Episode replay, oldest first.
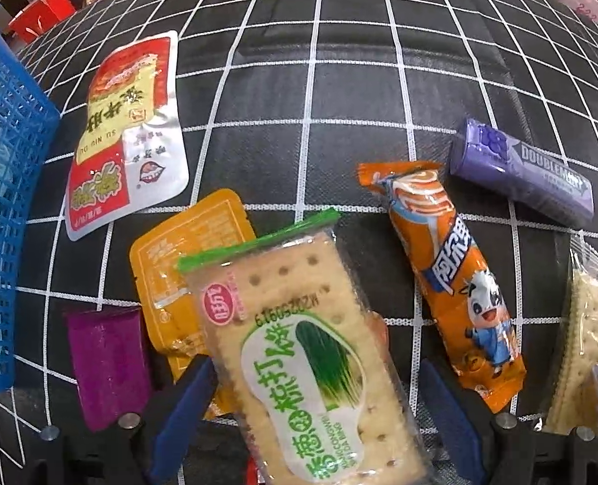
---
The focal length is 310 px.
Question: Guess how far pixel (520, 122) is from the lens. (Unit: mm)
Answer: 123 mm

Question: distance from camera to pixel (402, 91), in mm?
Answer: 133 mm

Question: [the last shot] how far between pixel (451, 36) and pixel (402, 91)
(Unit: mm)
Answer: 66 mm

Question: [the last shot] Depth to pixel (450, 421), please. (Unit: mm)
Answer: 76 mm

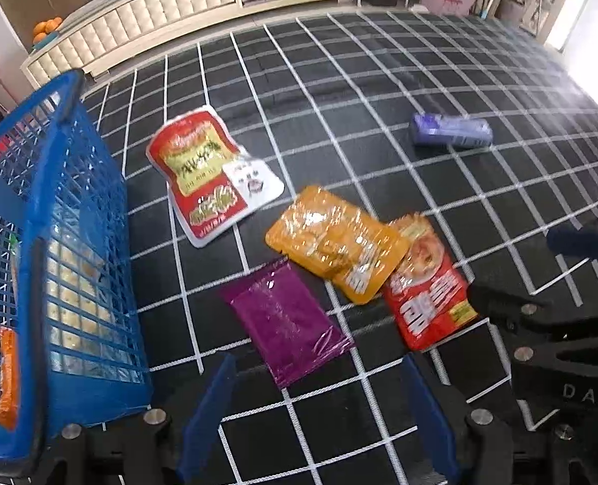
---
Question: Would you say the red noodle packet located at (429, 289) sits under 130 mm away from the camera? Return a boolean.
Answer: false

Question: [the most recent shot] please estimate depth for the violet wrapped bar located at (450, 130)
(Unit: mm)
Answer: 240 mm

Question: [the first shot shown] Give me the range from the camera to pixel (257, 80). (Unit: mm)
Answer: 142 mm

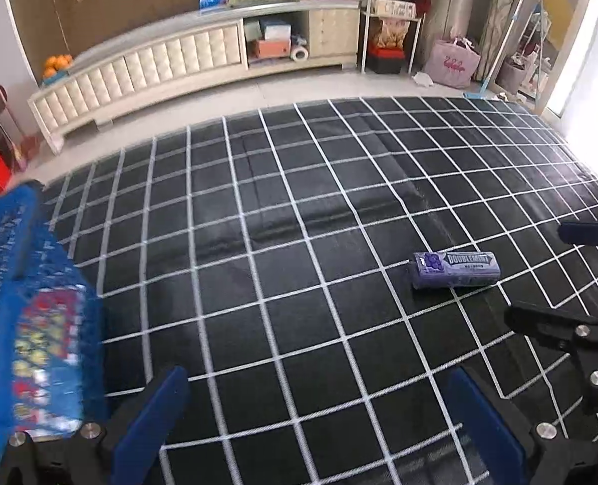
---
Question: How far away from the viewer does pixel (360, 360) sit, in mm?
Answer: 206 mm

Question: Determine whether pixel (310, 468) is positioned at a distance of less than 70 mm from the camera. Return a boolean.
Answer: false

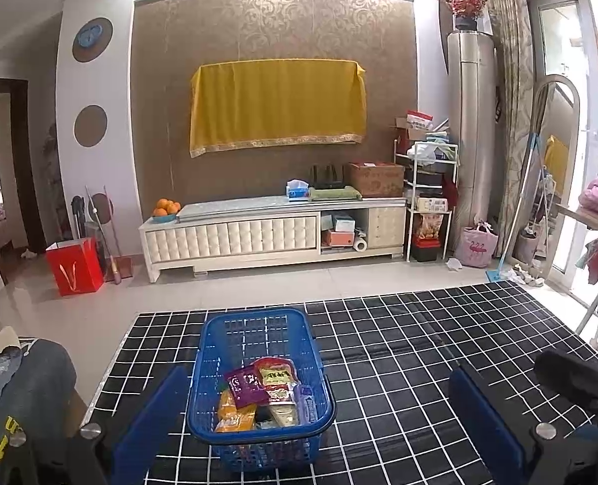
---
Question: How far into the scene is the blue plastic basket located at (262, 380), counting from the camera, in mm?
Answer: 463 mm

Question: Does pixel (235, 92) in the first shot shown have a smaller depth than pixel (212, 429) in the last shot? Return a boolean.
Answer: true

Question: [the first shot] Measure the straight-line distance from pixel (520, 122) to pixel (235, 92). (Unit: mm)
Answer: 150 mm

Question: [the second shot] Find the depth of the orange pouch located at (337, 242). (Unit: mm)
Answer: 215 mm

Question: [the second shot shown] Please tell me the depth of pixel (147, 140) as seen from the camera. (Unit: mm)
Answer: 293 mm

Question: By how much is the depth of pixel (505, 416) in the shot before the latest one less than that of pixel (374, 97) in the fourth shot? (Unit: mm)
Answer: 1957 mm

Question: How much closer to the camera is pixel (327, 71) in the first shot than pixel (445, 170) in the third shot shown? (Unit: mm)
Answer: 189 mm

